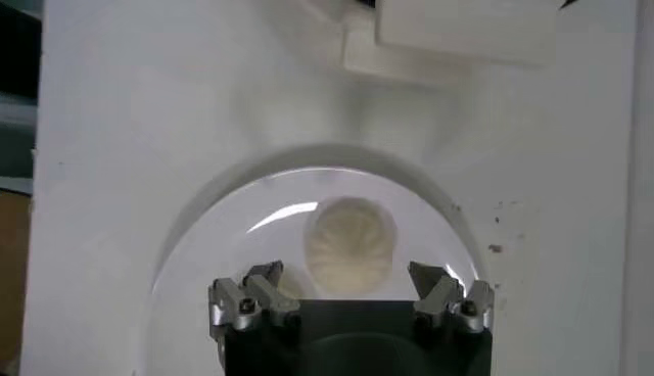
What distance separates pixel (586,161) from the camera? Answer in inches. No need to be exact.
Depth: 13in.
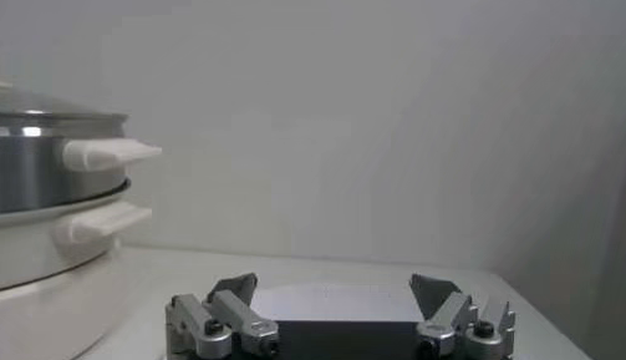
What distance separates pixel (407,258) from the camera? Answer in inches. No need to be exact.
Depth: 26in.
